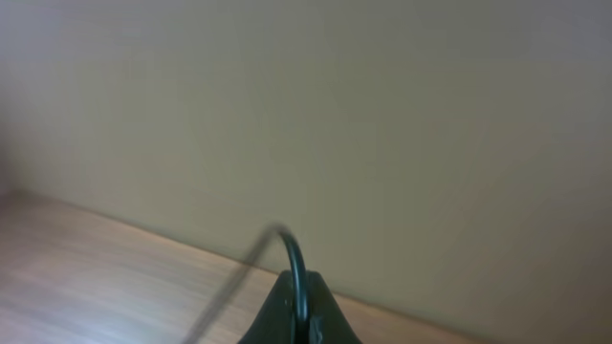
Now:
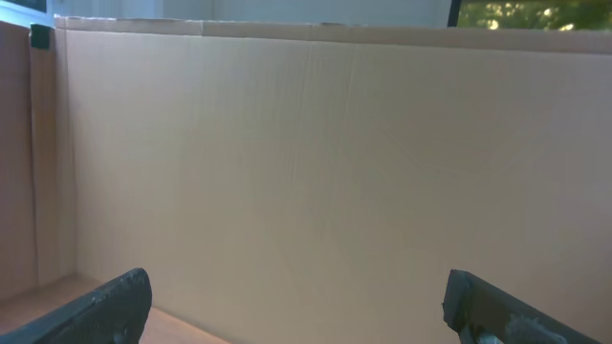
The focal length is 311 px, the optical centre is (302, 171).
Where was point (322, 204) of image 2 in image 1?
[276, 56]
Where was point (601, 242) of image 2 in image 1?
out of view
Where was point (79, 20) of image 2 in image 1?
out of view
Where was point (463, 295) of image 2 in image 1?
on the gripper
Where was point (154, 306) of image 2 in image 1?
[111, 214]
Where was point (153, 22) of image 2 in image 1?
out of view
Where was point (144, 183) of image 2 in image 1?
[36, 63]
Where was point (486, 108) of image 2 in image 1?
out of view
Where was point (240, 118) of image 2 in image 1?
out of view
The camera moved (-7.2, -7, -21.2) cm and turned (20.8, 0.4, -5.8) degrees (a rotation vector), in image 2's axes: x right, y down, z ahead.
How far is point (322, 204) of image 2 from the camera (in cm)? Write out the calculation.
In image 1: (276, 56)
Lens distortion: small
Corrected for the turn = (276, 56) rotated by (-20.8, -0.4, 5.8) degrees = (281, 172)
Parallax in x = 281 - 322 = -41 px
Pixels from centre = 281 - 302 = -21 px
Depth = (focal length · move right - pixels from centre · move ahead) / parallax = (311 · (-7.2) - (-21) · (-21.2)) / (-41) = (-2239.2 - 445.2) / (-41) = -2684.4 / (-41) = 65.5 cm
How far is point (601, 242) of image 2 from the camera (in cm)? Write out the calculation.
In image 1: out of view, so can't triangulate
Estimated depth ≈ 48.0 cm
